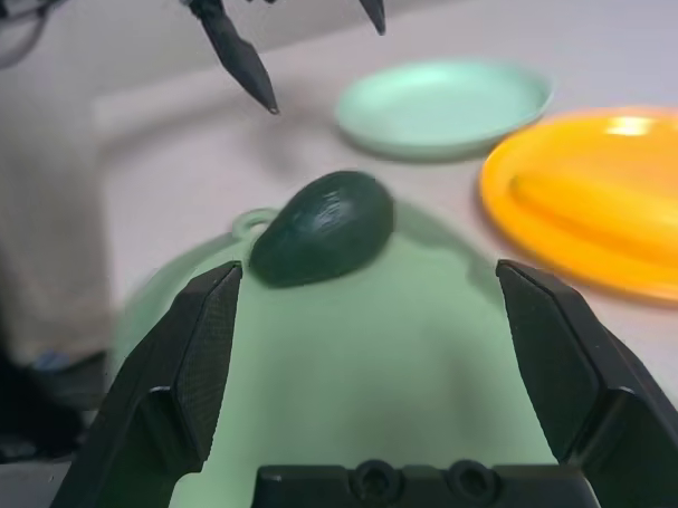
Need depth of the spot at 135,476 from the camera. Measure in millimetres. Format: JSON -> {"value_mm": 71}
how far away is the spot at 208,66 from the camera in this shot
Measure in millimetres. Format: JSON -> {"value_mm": 720}
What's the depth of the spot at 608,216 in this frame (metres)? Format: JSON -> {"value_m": 0.245}
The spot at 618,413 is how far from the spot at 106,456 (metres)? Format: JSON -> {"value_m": 0.084}
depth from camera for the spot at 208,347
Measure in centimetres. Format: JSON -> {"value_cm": 9.7}
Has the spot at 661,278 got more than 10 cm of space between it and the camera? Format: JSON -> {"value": true}
